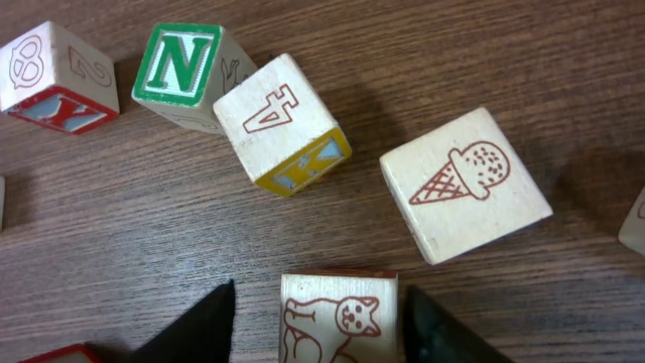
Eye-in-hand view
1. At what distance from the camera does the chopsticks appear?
chopsticks not found
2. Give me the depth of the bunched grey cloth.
not found
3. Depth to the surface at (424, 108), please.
about 0.12 meters
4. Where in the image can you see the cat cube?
(339, 322)
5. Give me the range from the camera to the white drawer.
no white drawer visible
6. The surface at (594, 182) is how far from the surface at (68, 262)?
about 0.21 meters
